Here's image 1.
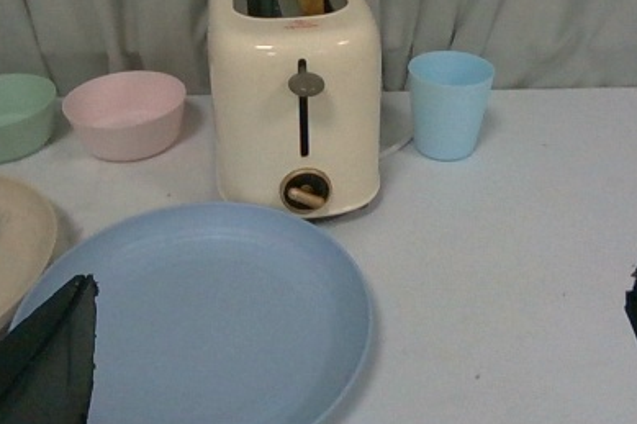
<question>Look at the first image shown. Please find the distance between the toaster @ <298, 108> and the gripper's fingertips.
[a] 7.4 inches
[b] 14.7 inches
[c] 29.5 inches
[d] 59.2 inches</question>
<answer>b</answer>
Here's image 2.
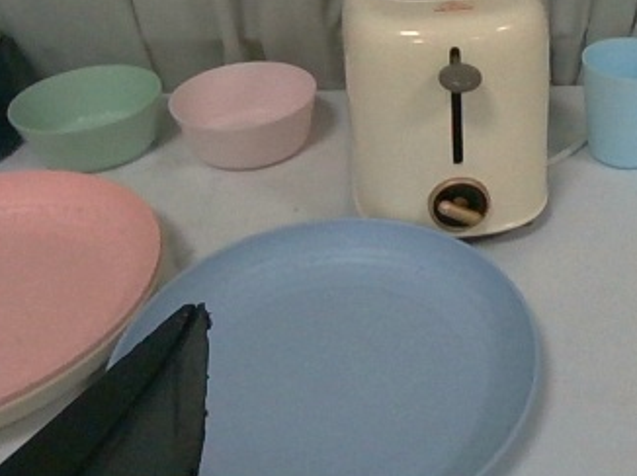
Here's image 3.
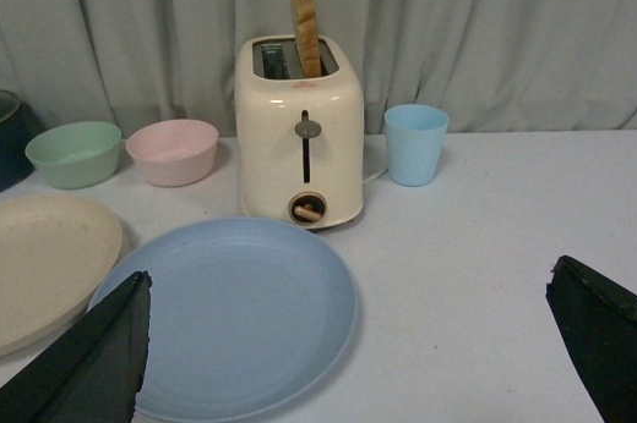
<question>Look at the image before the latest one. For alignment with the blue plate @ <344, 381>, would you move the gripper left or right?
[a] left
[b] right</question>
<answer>a</answer>
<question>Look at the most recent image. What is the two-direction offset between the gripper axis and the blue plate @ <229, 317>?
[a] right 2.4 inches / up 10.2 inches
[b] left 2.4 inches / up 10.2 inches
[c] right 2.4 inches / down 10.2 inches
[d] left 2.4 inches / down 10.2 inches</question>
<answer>d</answer>
